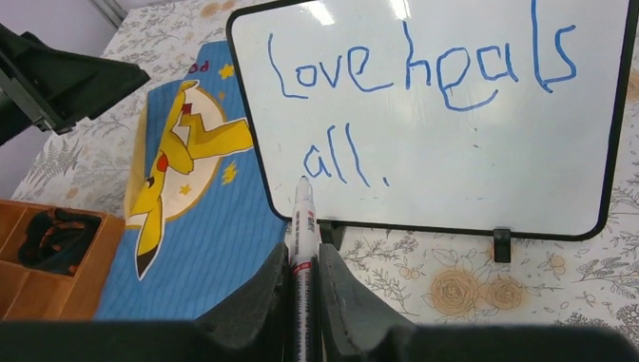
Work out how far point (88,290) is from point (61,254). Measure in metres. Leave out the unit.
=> 0.054
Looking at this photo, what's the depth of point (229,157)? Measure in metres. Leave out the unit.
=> 0.533
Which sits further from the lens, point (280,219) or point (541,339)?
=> point (280,219)
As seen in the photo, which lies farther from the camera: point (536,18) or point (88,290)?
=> point (88,290)
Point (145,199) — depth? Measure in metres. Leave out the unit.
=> 0.527
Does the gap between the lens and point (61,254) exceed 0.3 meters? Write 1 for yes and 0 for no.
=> 1
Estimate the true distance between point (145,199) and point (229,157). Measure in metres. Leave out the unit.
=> 0.122
